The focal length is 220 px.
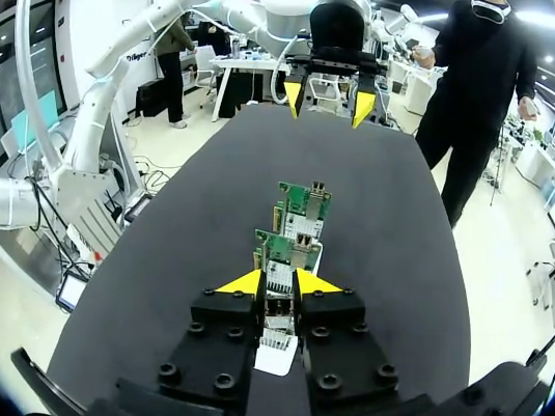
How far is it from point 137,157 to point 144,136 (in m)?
0.494

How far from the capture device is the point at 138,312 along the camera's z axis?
26.7cm

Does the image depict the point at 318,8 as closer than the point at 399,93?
Yes

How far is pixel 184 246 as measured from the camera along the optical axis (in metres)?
0.363

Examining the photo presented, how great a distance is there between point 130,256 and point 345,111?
2736 millimetres

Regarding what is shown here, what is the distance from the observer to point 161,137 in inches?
87.40

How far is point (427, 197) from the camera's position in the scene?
1.492 ft

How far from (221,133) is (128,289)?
0.522 metres

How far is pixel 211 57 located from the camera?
2.564m

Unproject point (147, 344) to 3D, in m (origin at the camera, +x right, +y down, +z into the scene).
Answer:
(-0.191, 0.205, 0.234)

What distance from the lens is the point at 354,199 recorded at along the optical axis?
0.451m

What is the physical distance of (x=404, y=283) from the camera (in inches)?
12.17

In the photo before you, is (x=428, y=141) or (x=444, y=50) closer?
(x=444, y=50)

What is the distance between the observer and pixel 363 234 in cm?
38.4

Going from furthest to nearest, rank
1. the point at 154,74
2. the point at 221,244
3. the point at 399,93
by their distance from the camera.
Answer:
the point at 399,93 → the point at 154,74 → the point at 221,244

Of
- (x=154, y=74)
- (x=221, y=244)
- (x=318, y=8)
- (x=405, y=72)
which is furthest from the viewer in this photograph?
(x=405, y=72)

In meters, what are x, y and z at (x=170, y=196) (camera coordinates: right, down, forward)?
(-0.238, -0.022, 0.449)

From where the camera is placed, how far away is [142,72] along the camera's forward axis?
108.34 inches

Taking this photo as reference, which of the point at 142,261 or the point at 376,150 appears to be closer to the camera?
the point at 142,261

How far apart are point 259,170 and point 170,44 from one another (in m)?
2.385

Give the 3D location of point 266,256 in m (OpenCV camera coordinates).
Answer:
(-0.012, 0.052, 0.230)

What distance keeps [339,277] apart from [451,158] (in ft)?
3.169

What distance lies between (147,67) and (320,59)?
4182mm
